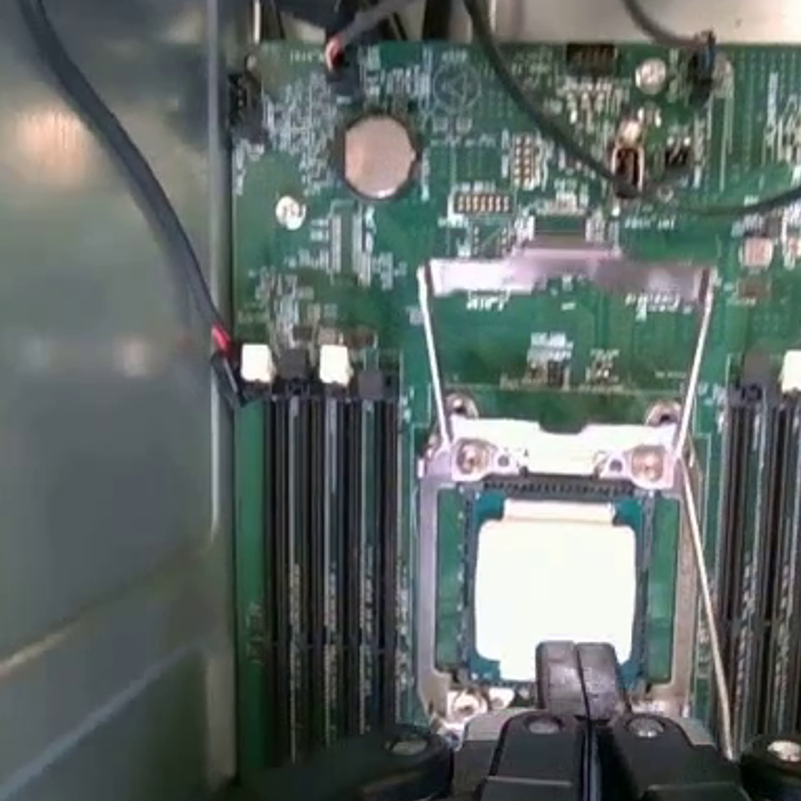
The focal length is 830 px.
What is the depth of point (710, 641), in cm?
22.7
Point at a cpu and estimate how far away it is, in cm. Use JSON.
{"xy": [559, 588], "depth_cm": 22.3}
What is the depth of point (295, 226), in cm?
22.4
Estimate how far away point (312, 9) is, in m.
0.189
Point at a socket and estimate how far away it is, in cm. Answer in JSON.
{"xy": [436, 607], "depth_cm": 23.2}
